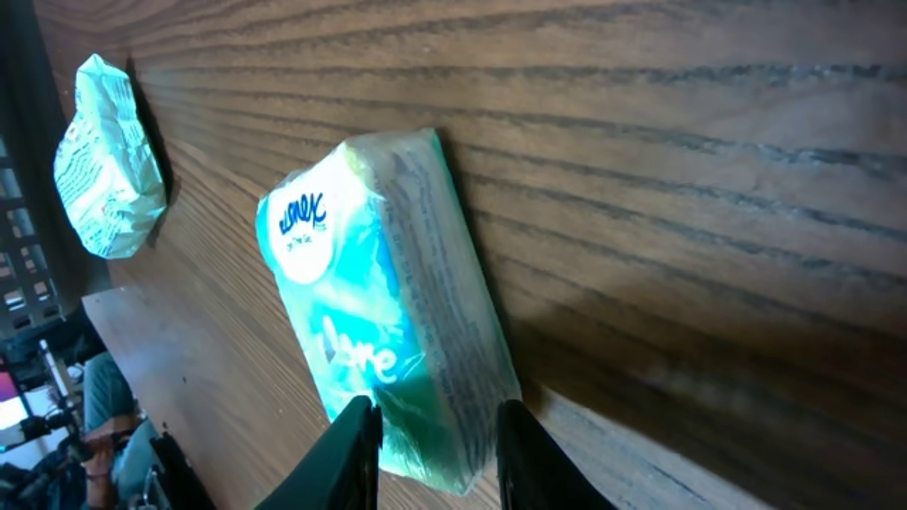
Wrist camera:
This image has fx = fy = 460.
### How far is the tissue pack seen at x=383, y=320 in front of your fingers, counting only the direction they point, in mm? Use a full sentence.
Looking down the gripper's axis, the fingertips are behind the tissue pack seen at x=383, y=320 by 5 millimeters.

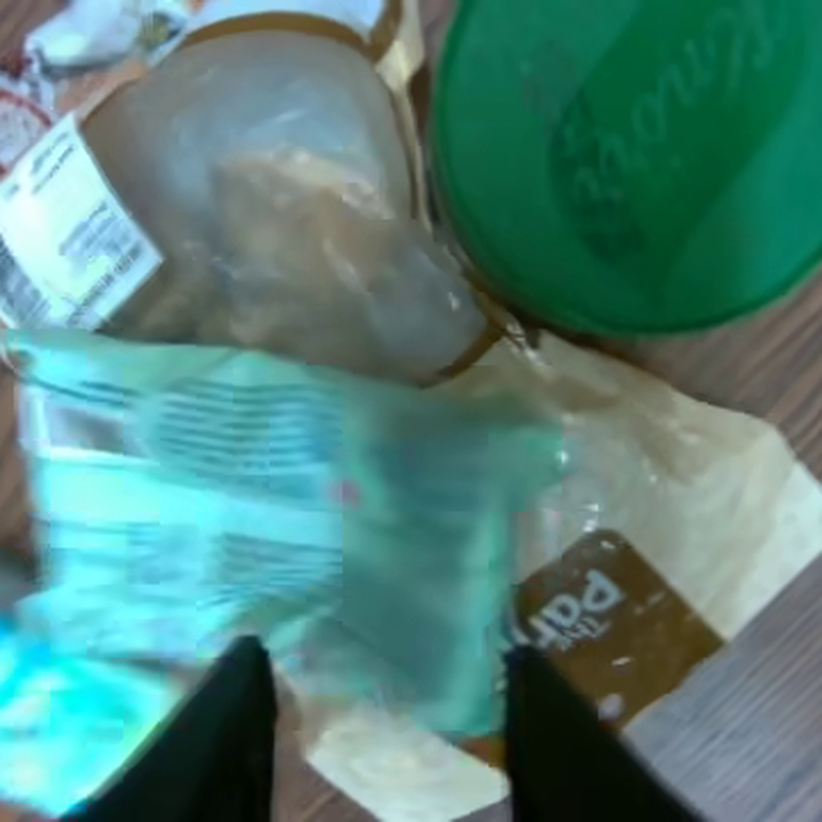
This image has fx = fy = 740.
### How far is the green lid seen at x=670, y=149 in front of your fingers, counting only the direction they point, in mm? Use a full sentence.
Looking down the gripper's axis, the fingertips are behind the green lid seen at x=670, y=149 by 43 millimeters.

